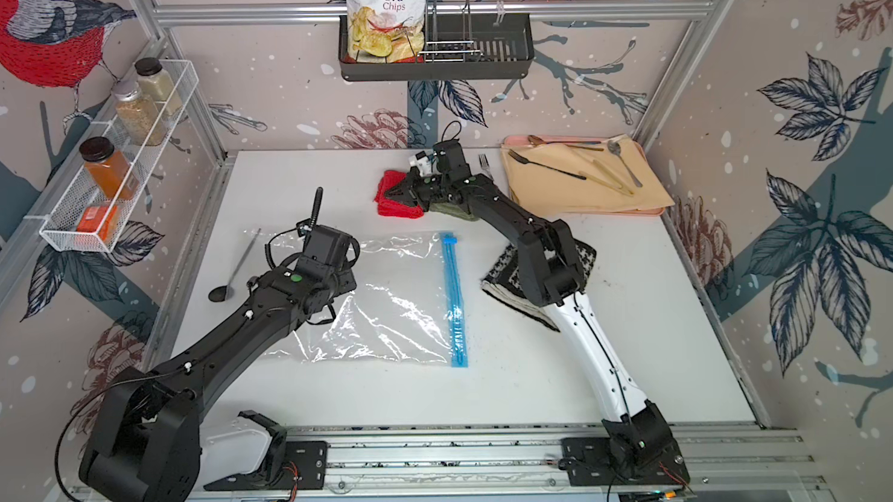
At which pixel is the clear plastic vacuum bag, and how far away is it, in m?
(403, 307), 0.877 m
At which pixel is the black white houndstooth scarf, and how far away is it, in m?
(504, 279), 0.929 m
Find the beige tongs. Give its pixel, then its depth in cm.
(622, 186), 114.5 cm
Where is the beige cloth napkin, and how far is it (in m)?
(610, 174), 1.170 m
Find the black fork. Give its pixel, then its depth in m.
(519, 157), 1.222 m
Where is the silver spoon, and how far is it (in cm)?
(613, 146), 122.8 cm
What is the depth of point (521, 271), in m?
0.74
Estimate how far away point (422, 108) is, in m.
1.20
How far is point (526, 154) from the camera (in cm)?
122.8
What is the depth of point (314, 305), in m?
0.62
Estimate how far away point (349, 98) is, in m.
1.16
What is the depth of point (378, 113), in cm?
121.0
